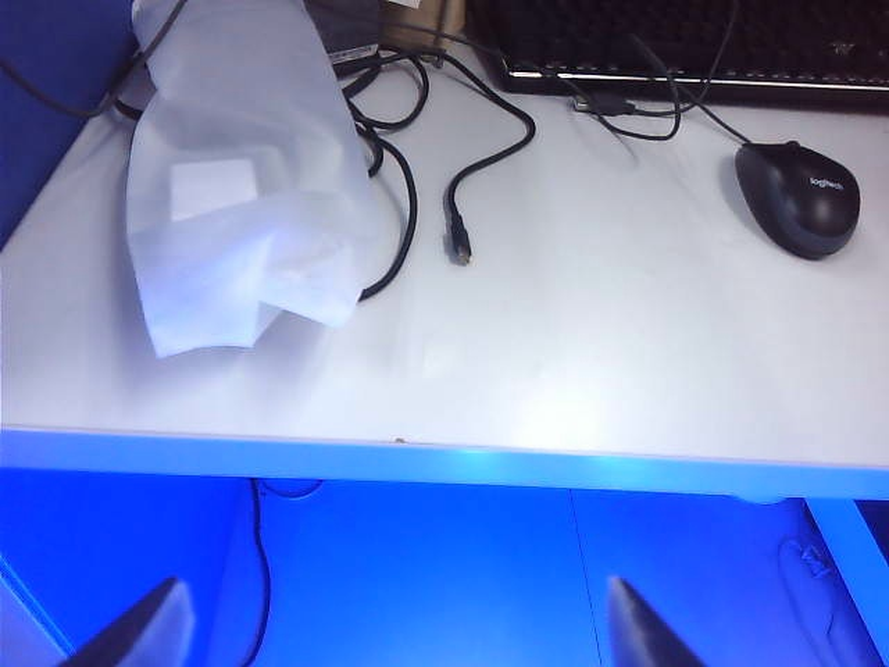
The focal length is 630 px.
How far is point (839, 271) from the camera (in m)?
0.364
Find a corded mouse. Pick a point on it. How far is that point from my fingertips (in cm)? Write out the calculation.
Where the fingertips would meet: at (394, 588), depth ≈ 9.5 cm
Corded mouse: at (798, 200), depth ≈ 36.0 cm
Ahead = object depth - fingertip depth = 36.0 - 9.5 = 26.5 cm
Right of the fingertips ≈ 20.3 cm
Down from the fingertips ≈ -11.4 cm
Straight-line distance = √(ahead² + right² + down²) = √(26.5² + 20.3² + (-11.4)²) = 35.3 cm
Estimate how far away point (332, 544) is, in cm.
98.7
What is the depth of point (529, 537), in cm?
104.6
